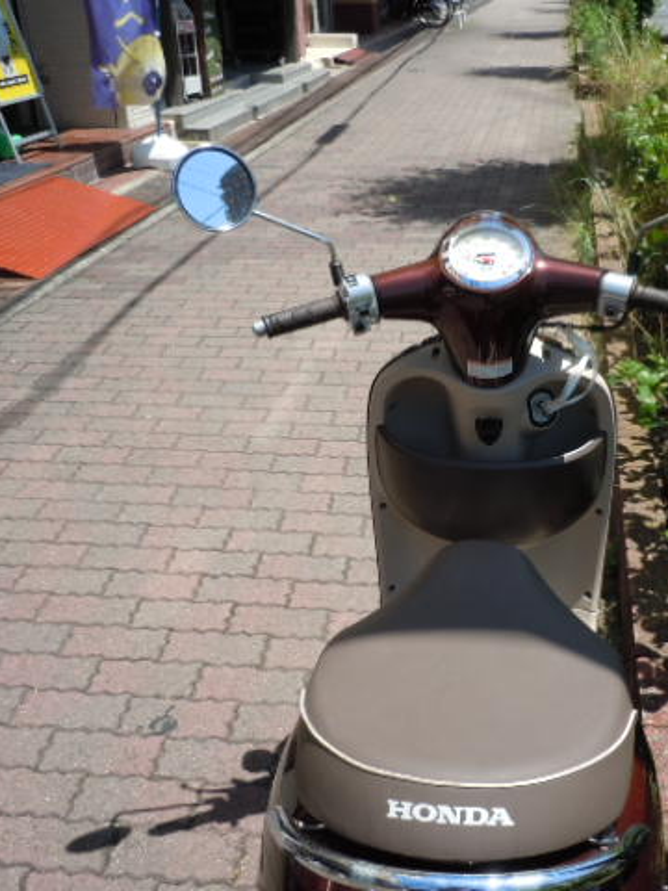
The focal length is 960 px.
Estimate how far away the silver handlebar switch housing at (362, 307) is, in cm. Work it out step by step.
Edges: (354, 273), (367, 332)
Real span ~ 8.5 cm
Apparent span = sqrt((367 - 354)**2 + (332 - 273)**2) = 60 px
Distance = focal length * real span / apparent span = 960 * 8.5 / 60 = 136.0 cm
